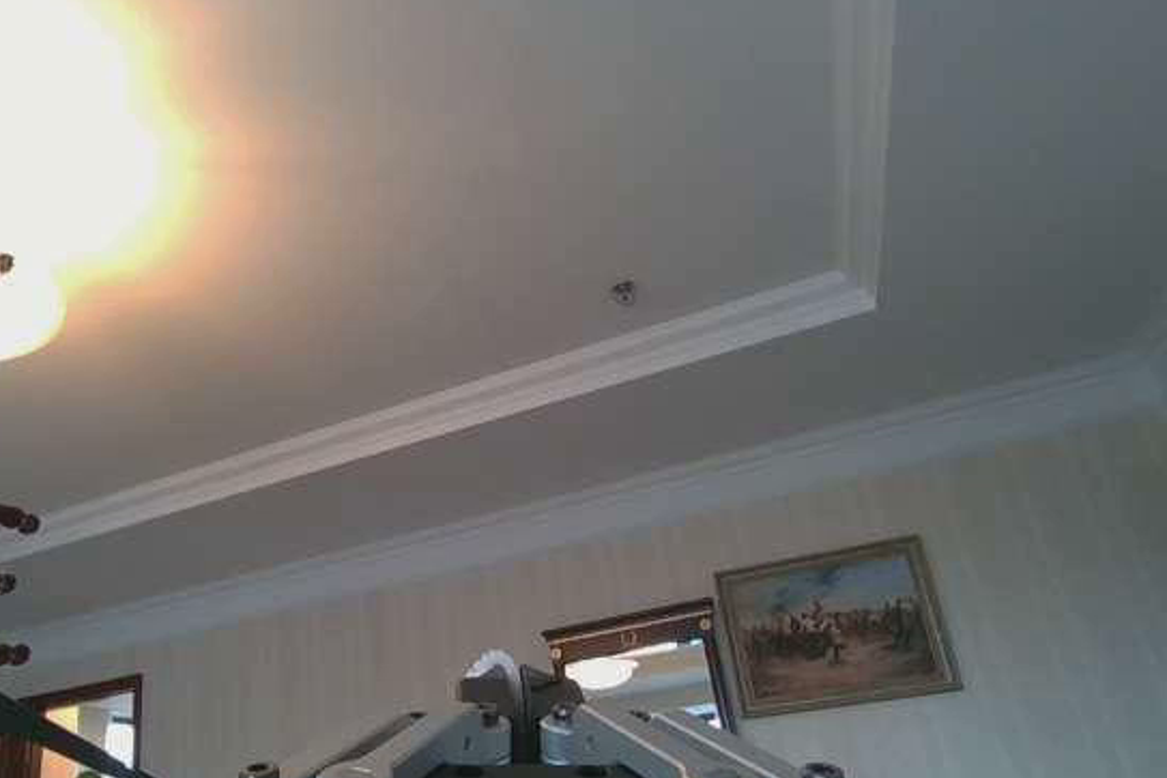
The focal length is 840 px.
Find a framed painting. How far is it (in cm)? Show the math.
Location: (830, 630)
Opposite edges: (732, 650), (937, 612)
Apparent size = sqrt((937 - 732)^2 + (650 - 612)^2) = 208 px
Physical size ≈ 78.1 cm
Depth = focal length * physical size / apparent size = 840 * 78.1 / 208 = 315.4 cm
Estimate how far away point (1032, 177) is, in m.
2.18
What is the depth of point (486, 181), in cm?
215.9
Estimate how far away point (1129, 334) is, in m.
3.04
